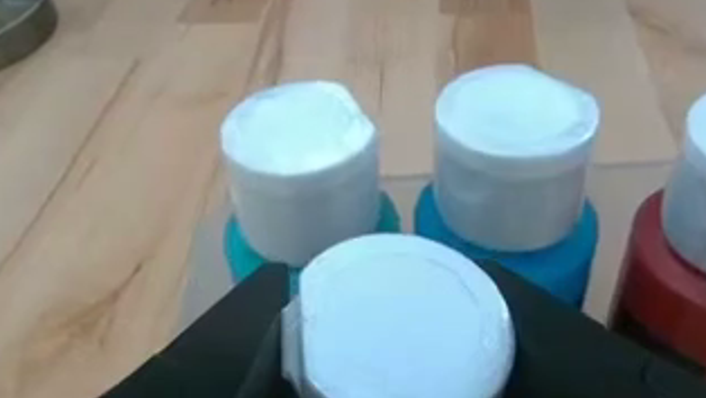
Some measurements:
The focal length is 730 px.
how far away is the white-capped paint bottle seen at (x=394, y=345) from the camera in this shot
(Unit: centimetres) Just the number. 8.3
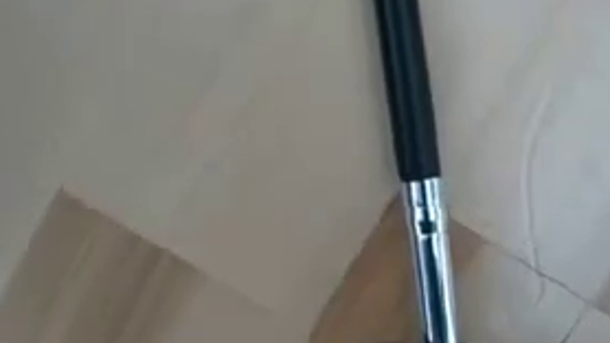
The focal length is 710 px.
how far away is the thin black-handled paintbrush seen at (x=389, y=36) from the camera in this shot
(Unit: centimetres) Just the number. 8.8
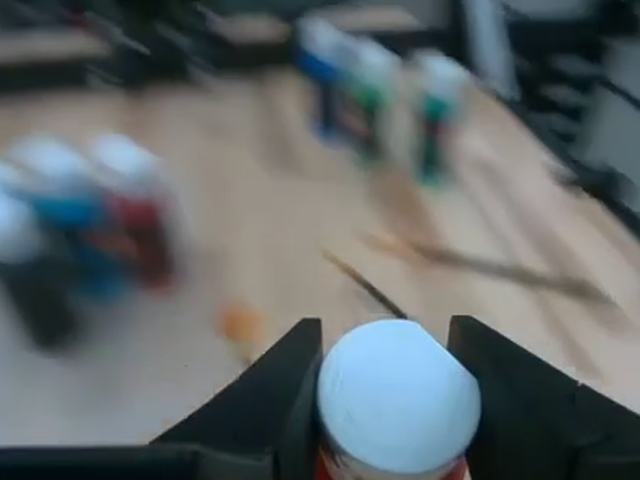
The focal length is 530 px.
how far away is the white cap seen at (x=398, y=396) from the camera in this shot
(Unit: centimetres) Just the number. 8.5
